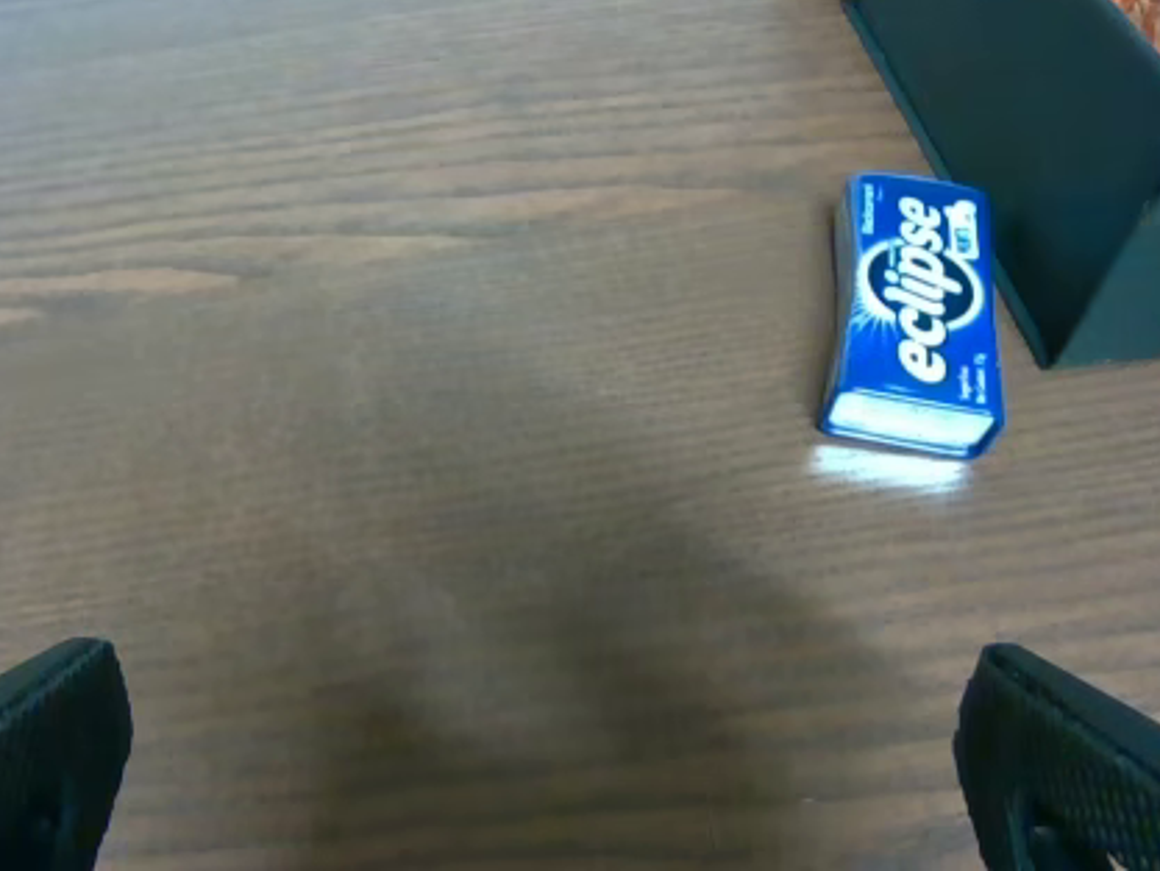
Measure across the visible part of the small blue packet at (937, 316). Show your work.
Physical size: about 3.7 cm
Endpoints: (840, 309), (993, 321)
Size in pixels = sqrt((993 - 840)^2 + (321 - 309)^2) = 153 px
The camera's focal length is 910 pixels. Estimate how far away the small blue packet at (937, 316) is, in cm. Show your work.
Depth = focal length * physical size / size in pixels = 910 * 3.7 / 153 = 22.0 cm
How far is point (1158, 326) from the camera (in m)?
0.224
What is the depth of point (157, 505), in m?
0.231
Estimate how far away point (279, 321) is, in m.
0.268
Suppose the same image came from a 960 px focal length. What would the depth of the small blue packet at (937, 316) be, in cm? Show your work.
Depth = focal length * physical size / size in pixels = 960 * 3.7 / 153 = 23.2 cm
